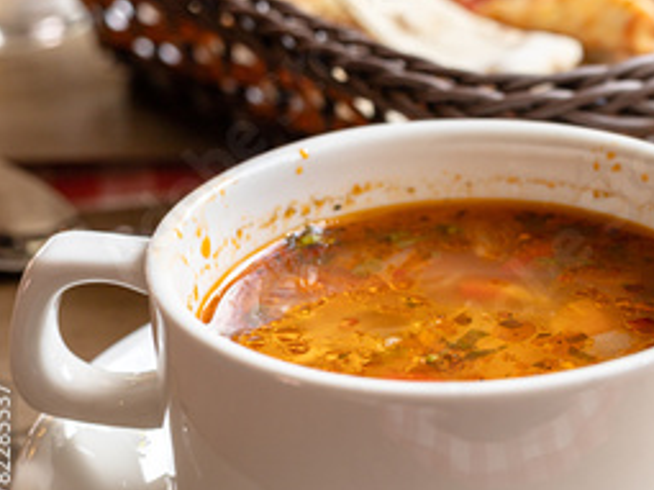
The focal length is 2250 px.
Would the bowl handle at pixel [55, 355] go between two walls 0.04m apart?
=> Yep.
How far does the camera sit from the bowl handle at pixel [55, 355]? I need it in meters.
=> 0.400m.
